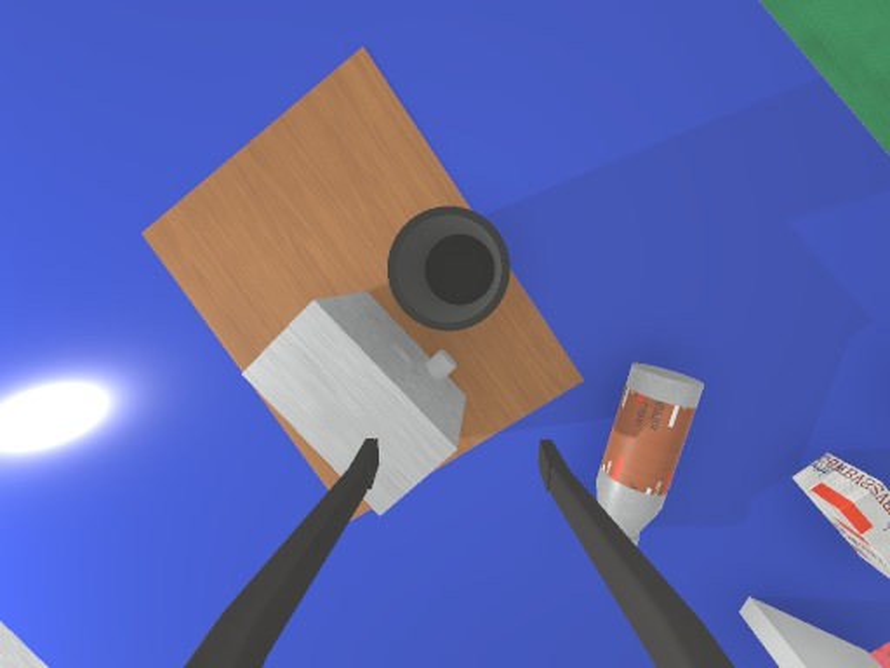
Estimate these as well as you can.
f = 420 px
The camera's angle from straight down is 10°.
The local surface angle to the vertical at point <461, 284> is 90°.
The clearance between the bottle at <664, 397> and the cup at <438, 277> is 10 centimeters.
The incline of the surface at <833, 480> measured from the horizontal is 90°.
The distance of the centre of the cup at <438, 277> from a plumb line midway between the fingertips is 7 centimeters.
